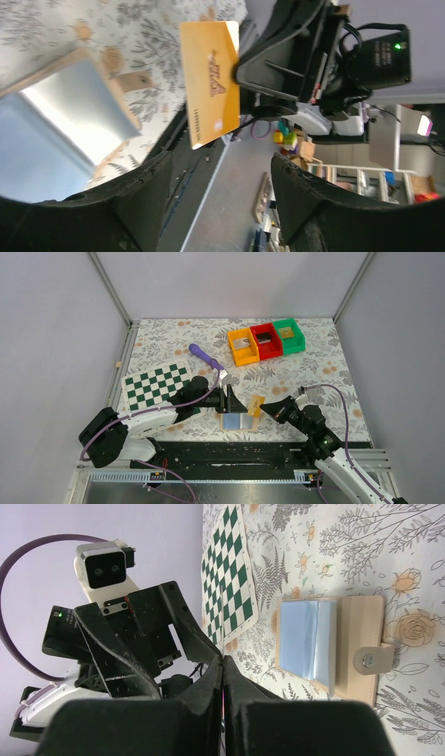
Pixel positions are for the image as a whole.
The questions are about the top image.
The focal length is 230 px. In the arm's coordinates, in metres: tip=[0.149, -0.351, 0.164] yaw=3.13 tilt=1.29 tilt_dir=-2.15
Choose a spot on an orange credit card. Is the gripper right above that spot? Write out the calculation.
Orange credit card: at (210, 81)
Where the gripper would land: (89, 152)
Error right in the image ≈ 0.001 m
Error up in the image ≈ 0.052 m
Image right, in the arm's axes = (cos(yaw), sin(yaw)) = (cos(3.13), sin(3.13)) = (-1.000, 0.012)
Image up, in the arm's axes = (-sin(yaw), cos(yaw)) = (-0.012, -1.000)
Move = error right · image right + error up · image up = 0.001 · (-1.000, 0.012) + 0.052 · (-0.012, -1.000) = (-0.002, -0.052) m
Target = tip + move = (0.149, -0.351) + (-0.002, -0.052) = (0.147, -0.403) m
Distance to move = √((-0.002)² + (-0.052)²) = 0.052 m
Lined up (within 0.02 m)? 0.052 ≥ 0.02, so no
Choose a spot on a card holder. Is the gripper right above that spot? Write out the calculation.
Card holder: at (68, 105)
Where the gripper would land: (89, 152)
Error right in the image ≈ -0.021 m
Error up in the image ≈ 0.044 m
Image right, in the arm's axes = (cos(yaw), sin(yaw)) = (cos(3.13), sin(3.13)) = (-1.000, 0.012)
Image up, in the arm's axes = (-sin(yaw), cos(yaw)) = (-0.012, -1.000)
Move = error right · image right + error up · image up = -0.021 · (-1.000, 0.012) + 0.044 · (-0.012, -1.000) = (0.020, -0.044) m
Target = tip + move = (0.149, -0.351) + (0.020, -0.044) = (0.169, -0.395) m
Distance to move = √(0.020² + (-0.044)²) = 0.048 m
Lined up (within 0.02 m)? 0.048 ≥ 0.02, so no
